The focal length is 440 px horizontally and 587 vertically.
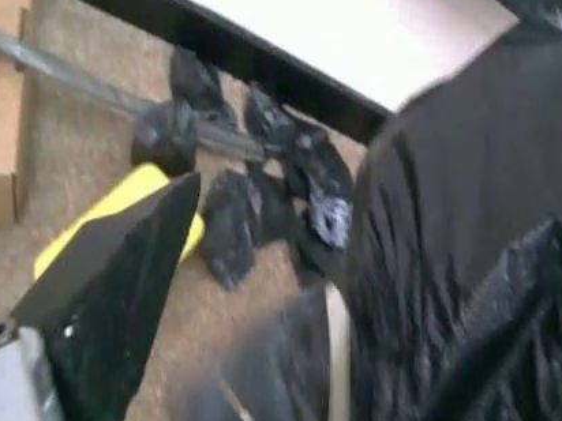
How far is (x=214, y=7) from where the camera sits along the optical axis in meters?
0.46

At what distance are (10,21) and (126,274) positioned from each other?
0.34 meters

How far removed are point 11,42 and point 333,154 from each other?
0.33m

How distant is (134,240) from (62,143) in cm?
34.6

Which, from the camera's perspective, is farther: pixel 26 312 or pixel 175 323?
pixel 175 323

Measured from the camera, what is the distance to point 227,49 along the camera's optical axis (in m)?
0.49

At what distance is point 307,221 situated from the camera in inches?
19.63

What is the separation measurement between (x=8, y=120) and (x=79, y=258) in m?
0.29

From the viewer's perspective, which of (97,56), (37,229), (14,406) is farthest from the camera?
(97,56)

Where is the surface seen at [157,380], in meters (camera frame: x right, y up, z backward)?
(-0.094, -0.100, -0.369)

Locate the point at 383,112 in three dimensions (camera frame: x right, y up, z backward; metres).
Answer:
(0.128, 0.090, -0.535)

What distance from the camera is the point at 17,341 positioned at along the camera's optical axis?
7.6cm

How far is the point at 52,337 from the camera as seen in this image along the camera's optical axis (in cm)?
7.9

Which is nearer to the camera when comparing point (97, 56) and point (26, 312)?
point (26, 312)

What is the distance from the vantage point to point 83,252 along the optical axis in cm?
9.5

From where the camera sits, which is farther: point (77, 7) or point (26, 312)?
point (77, 7)

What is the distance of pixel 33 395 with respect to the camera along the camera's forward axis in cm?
7.1

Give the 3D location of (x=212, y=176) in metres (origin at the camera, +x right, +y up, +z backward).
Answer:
(-0.066, 0.026, -0.458)

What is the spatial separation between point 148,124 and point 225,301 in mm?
137

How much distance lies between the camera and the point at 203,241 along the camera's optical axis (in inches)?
16.56

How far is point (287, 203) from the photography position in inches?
19.55

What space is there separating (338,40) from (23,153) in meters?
0.29

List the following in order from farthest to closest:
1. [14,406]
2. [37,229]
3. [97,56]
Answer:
[97,56] → [37,229] → [14,406]
